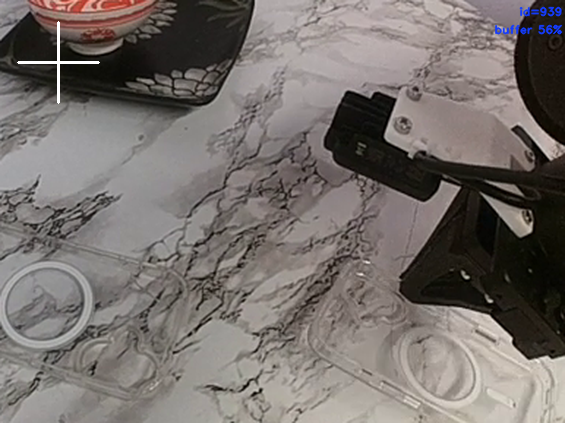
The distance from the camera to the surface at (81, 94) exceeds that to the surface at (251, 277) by 6.8 centimeters.
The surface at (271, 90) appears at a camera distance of 39.6 centimeters.
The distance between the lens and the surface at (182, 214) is 30.2 centimeters.
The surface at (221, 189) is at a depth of 32.0 centimeters.
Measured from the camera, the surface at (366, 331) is 27.6 centimeters away.
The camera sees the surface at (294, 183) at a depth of 33.6 centimeters.
